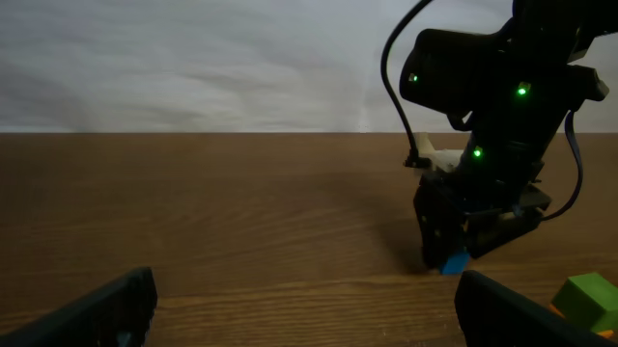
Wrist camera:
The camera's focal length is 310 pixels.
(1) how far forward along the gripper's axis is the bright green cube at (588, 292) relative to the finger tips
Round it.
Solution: 0.10 m
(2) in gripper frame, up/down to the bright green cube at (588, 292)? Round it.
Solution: down by 0.10 m
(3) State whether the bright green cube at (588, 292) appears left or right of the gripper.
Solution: right
